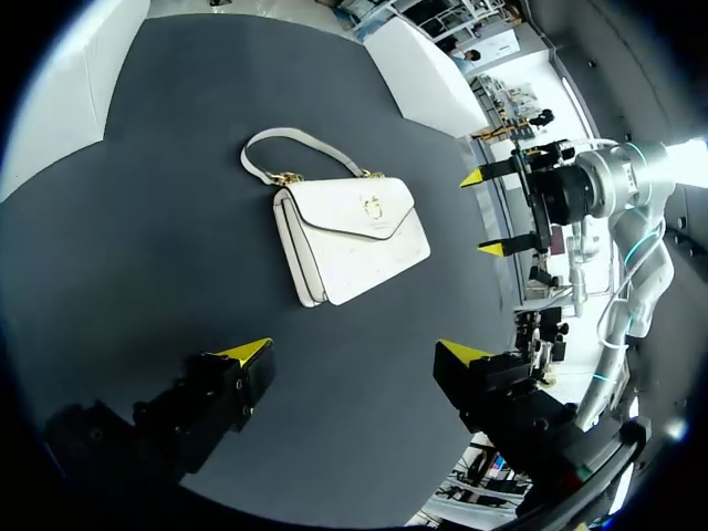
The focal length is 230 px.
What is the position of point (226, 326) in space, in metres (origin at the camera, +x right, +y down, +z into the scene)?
(-0.131, 0.065, 0.209)

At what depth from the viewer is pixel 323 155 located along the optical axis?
1.056 ft

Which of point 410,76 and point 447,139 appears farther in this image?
point 447,139

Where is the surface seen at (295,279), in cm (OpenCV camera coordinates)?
(-6.6, 1.8, 26.3)

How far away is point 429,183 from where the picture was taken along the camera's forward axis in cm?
51.1

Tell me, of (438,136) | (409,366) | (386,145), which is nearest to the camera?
(409,366)

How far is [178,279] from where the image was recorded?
0.184 meters

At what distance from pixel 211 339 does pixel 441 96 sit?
613mm

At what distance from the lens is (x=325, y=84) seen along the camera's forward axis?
13.60 inches

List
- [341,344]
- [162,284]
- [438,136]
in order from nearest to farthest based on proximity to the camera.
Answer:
[162,284] < [341,344] < [438,136]

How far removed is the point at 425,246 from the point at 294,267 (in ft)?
0.665

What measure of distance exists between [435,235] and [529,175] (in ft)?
0.870

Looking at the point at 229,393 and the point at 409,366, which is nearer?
the point at 229,393

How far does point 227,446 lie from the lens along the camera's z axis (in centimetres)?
17.6

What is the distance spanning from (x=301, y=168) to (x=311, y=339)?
22.2cm

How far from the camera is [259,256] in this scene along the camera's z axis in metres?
0.244

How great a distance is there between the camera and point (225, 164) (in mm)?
225

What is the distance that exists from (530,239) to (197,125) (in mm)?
460

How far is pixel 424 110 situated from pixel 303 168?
1.238ft

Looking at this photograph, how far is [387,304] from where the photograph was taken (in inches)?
14.23

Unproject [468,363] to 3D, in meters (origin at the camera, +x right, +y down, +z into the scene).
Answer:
(0.046, 0.040, 0.080)

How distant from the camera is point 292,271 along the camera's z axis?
26.3 centimetres

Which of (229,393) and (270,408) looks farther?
(270,408)
